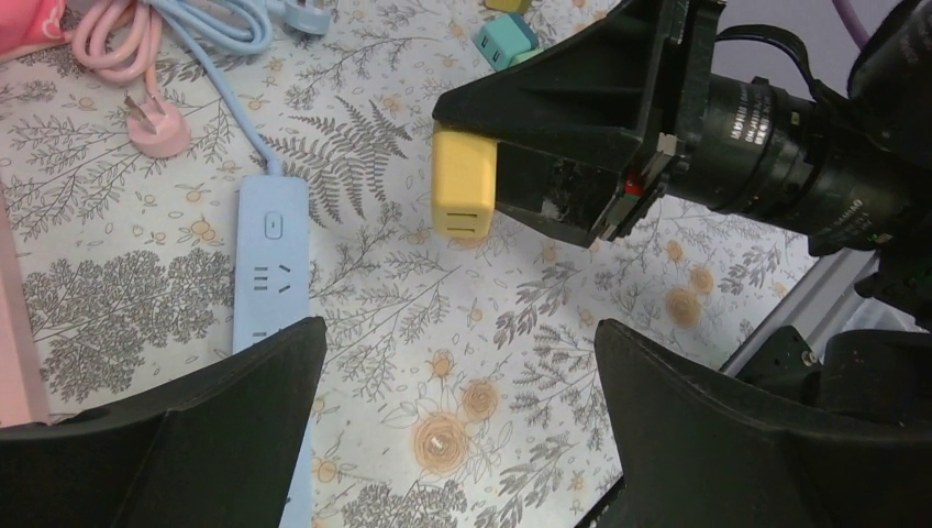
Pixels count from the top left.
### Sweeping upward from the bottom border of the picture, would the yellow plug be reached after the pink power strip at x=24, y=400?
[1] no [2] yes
2

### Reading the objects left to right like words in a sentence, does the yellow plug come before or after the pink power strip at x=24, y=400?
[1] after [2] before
1

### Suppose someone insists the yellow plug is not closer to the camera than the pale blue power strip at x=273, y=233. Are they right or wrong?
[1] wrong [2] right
1

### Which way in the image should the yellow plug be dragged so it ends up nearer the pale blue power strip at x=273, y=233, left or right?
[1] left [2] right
1

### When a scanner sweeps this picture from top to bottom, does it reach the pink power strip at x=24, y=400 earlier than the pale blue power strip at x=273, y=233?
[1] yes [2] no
2

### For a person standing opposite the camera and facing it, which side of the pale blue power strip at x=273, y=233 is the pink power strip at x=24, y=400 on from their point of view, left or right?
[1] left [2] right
2

